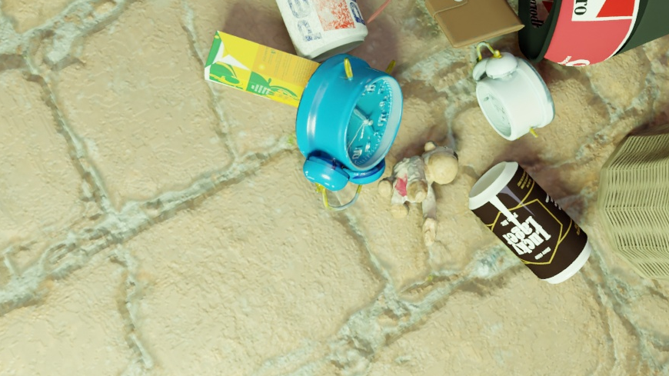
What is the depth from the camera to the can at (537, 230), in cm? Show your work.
Edges: (482, 175), (578, 271)
Real size parallel to the image plane ≈ 14.7 cm
Apparent size = √((578 − 482)² + (271 − 175)²) = 136 px
Focal length ≈ 710 px
Distance from the camera = focal length × real size / apparent size = 710 × 14.7 / 136 = 76.7 cm
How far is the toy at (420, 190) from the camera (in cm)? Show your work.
Edges: (456, 153), (424, 243)
Real size parallel to the image plane ≈ 10.2 cm
Apparent size = √((456 − 424)² + (243 − 153)²) = 96 px
Distance from the camera = focal length × real size / apparent size = 710 × 10.2 / 96 = 75.4 cm
